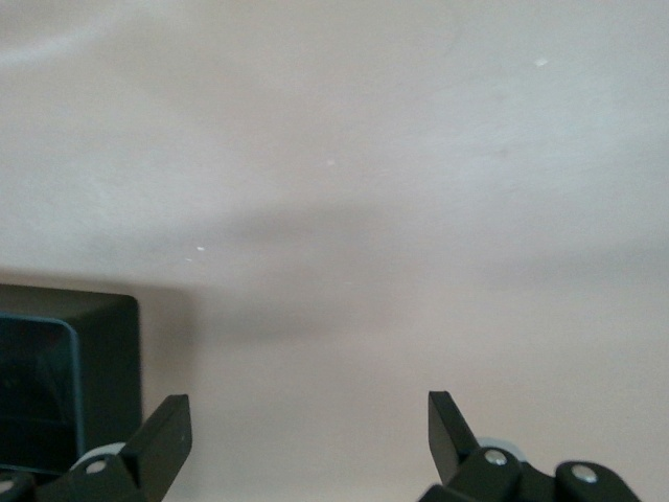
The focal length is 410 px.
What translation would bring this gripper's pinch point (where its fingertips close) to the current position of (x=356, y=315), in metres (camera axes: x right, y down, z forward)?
(0.030, 0.001, 0.230)

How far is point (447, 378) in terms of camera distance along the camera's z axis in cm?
39.2

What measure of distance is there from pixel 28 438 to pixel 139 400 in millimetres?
134

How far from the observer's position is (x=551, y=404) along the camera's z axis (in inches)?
15.10

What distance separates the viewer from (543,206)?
1.169 ft

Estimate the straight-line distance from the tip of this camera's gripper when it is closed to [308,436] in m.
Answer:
0.29

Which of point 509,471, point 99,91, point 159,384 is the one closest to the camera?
point 509,471

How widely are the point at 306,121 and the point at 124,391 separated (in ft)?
1.04

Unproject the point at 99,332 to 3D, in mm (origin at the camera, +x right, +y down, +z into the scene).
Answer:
(-206, 69, 348)

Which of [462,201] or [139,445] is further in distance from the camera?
[462,201]

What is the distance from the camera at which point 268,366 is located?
0.41 m

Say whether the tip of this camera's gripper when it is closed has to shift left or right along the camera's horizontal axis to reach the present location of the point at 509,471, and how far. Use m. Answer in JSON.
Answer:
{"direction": "right", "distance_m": 0.053}

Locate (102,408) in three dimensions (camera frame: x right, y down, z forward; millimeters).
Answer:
(-209, 139, 358)

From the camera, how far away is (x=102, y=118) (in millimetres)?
394

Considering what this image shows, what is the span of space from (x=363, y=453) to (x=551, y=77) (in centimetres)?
39.5

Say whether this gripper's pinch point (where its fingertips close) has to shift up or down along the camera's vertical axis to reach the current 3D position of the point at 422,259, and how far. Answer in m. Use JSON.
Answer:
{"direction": "up", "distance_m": 0.053}

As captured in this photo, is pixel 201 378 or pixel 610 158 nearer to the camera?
pixel 610 158

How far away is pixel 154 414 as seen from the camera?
0.13m

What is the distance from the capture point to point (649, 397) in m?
0.37

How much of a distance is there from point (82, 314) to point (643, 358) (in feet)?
1.63

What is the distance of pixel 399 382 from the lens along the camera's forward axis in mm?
399

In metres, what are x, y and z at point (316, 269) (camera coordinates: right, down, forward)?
(-0.020, 0.016, 0.392)

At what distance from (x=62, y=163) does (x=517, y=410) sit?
1.691 ft

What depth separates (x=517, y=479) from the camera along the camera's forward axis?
9.7 cm

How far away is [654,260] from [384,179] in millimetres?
248

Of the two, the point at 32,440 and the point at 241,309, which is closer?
the point at 241,309

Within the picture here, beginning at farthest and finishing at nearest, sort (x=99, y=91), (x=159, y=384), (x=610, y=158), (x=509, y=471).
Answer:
(x=159, y=384), (x=99, y=91), (x=610, y=158), (x=509, y=471)
